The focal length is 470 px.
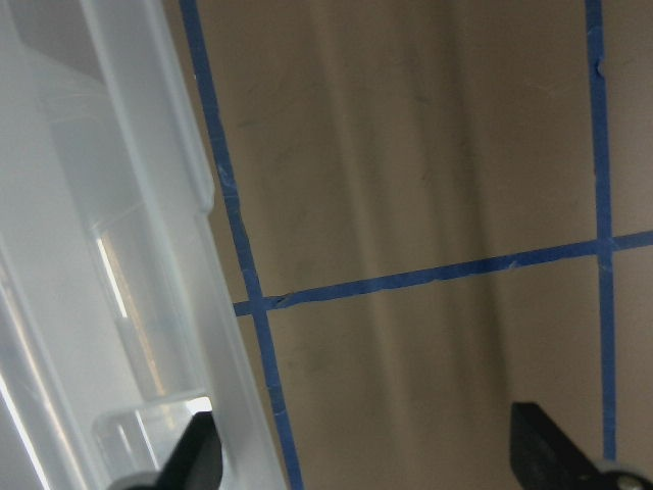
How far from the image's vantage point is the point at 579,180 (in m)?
0.306

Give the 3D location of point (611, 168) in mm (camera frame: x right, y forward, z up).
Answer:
(182, 305, 49)

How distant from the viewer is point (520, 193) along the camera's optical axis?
1.011ft

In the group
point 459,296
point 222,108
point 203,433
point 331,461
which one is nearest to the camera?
point 203,433

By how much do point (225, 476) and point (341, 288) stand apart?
143 mm

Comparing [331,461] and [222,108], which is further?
[331,461]

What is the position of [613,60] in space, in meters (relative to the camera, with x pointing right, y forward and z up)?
(0.174, 0.289, 0.113)

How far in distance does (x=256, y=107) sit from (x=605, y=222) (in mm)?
239

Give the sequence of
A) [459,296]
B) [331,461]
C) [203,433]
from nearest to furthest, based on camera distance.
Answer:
[203,433] < [459,296] < [331,461]

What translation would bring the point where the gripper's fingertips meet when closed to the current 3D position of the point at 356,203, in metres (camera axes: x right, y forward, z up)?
(0.006, 0.148, 0.085)

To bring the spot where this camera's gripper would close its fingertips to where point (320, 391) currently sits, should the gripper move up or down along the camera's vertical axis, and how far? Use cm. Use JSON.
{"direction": "down", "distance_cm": 4.8}

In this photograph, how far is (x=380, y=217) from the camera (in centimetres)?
31.1

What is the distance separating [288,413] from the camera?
345mm

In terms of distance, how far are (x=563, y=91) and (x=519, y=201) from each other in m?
0.072

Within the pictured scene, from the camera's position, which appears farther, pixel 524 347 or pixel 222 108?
pixel 524 347

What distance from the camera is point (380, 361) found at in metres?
0.336

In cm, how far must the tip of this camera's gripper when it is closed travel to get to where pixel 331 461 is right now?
22.2

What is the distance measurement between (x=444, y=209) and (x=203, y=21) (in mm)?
188

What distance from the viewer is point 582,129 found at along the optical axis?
29.9cm

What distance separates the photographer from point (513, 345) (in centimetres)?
33.4

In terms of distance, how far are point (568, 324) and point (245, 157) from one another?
0.248m

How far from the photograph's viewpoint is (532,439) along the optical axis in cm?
12.9

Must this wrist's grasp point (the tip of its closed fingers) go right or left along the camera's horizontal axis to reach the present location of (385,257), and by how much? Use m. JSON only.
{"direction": "right", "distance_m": 0.026}

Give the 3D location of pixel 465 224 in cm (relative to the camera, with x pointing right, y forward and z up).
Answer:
(9.0, 31.3, 1.4)

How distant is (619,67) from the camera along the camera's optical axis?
290 millimetres

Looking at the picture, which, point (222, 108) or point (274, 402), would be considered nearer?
point (222, 108)

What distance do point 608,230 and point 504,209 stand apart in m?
0.072
